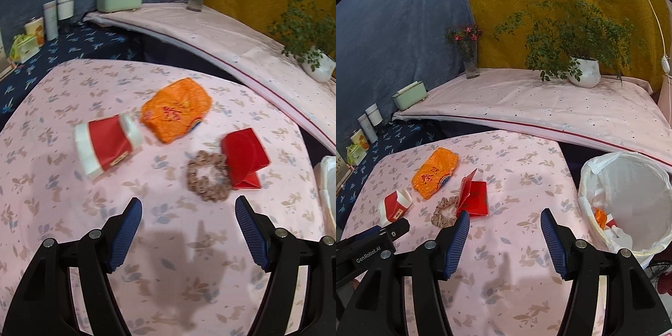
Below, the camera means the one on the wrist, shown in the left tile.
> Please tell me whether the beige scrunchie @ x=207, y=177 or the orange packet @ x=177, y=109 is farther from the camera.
The orange packet
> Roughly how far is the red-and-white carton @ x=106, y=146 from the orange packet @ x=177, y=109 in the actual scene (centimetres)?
12.7 cm
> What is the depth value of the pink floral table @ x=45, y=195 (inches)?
7.0 in
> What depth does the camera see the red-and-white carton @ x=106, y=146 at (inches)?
7.9 in
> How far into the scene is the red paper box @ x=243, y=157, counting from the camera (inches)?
9.0 in
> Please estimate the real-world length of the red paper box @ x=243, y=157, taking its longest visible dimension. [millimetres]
90 mm
